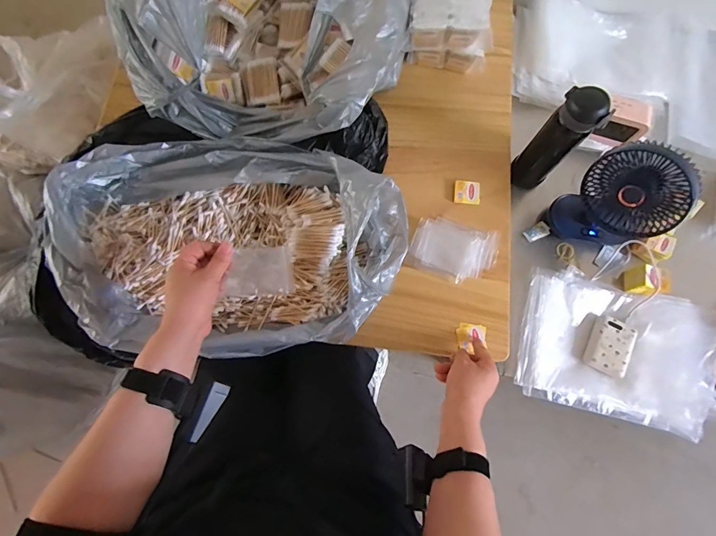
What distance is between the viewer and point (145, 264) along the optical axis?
23.55 inches

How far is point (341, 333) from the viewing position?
0.561 metres

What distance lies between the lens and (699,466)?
1014 millimetres

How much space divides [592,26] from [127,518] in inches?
44.01

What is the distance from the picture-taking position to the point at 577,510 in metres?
0.969

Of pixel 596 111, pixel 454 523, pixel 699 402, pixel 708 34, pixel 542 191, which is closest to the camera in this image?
pixel 454 523

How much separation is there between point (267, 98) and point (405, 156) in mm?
268

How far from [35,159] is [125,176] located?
560 mm

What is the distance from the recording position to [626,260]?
27.45 inches

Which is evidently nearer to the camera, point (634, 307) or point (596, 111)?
point (596, 111)

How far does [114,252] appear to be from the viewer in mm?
595

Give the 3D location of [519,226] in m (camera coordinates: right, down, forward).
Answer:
(0.328, -0.085, 0.768)

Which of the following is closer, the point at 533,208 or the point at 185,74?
the point at 185,74

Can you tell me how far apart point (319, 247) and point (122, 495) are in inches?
14.95

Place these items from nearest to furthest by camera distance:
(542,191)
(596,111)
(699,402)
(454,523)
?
(454,523) < (596,111) < (699,402) < (542,191)

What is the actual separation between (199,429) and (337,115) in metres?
0.489

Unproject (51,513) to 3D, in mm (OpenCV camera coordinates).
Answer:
(-267, 214, 329)

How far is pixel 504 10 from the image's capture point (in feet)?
2.605

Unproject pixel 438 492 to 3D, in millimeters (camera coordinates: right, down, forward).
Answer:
(93, 257, 432)

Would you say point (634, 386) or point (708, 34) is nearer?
point (634, 386)

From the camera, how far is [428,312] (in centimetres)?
62.2

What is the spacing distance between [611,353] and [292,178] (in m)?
0.598

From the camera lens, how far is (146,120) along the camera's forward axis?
68.5 centimetres
